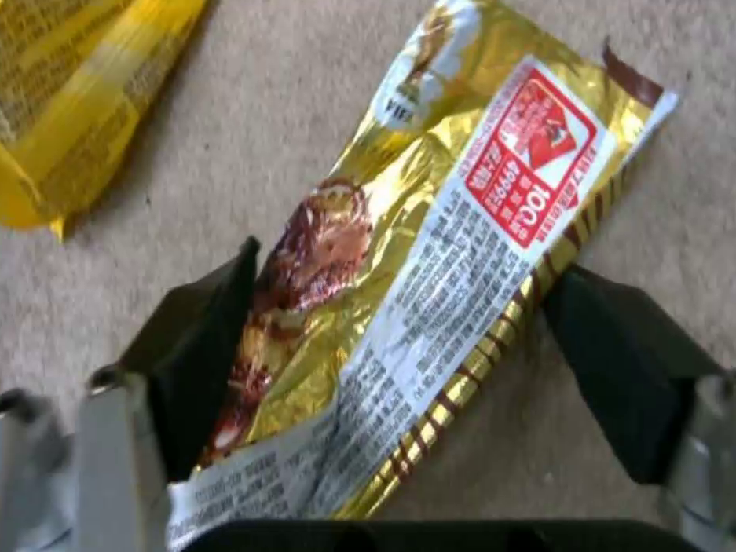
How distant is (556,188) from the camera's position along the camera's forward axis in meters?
0.103

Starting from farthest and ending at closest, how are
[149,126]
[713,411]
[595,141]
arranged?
1. [149,126]
2. [595,141]
3. [713,411]

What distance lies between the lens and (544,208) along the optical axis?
0.338 feet

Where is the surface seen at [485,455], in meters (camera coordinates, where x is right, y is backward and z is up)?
(0.034, -0.112, -0.039)

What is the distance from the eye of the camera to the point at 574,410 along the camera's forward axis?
4.34 inches

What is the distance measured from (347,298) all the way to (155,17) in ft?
0.349

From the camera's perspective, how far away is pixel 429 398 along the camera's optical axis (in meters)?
0.102

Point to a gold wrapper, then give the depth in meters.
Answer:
[430, 252], 0.108 meters

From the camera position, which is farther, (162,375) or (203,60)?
(203,60)

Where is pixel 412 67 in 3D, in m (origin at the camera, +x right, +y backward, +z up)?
(0.013, -0.115, 0.047)

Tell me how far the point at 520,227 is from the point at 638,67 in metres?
0.058

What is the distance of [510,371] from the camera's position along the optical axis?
0.377 ft

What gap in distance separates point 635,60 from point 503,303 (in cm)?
7.4

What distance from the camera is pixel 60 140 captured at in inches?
4.87

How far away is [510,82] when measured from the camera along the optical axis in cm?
10.9

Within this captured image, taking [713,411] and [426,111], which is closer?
[713,411]

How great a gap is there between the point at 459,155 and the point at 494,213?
0.016 m

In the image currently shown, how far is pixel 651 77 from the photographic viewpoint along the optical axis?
11.5cm
